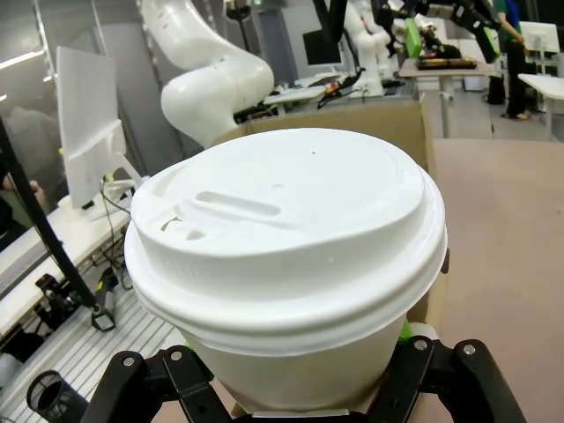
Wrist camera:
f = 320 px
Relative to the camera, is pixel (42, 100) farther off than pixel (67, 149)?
Yes.

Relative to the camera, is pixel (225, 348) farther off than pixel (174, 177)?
No.

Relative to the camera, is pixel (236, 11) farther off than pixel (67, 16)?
No.

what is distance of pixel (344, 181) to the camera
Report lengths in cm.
8.2cm.

